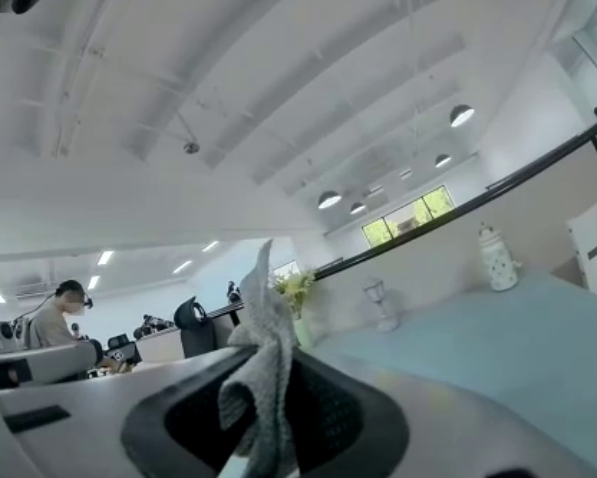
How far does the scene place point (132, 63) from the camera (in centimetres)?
148.8

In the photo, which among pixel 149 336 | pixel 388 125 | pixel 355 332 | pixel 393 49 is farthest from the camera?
pixel 388 125

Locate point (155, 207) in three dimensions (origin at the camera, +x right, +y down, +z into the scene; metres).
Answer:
(-2.077, -0.467, 2.757)

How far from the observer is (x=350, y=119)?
12.906 feet

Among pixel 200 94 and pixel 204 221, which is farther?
pixel 204 221

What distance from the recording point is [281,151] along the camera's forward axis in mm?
4365

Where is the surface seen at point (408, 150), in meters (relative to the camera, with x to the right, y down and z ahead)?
(2.916, -2.306, 5.262)

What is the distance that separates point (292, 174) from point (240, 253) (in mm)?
2474

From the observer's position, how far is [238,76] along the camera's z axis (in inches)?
95.13

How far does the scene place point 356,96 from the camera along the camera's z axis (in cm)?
370.5

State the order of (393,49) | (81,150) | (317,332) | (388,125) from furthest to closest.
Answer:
(388,125) → (393,49) → (81,150) → (317,332)

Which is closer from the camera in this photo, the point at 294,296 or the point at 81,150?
the point at 294,296

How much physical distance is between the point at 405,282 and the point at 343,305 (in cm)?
25.0

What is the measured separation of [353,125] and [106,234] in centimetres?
479.4

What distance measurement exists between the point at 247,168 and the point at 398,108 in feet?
11.590

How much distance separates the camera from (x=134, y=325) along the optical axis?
180.34 inches

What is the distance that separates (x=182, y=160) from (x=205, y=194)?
0.737 metres

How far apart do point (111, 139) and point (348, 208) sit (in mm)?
5752

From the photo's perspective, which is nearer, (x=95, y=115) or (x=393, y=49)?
(x=95, y=115)

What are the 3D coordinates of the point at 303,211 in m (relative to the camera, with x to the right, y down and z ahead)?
(0.144, -0.746, 5.954)

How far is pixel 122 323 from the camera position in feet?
14.362

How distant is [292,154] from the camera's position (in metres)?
4.494

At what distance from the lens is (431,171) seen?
17.173ft
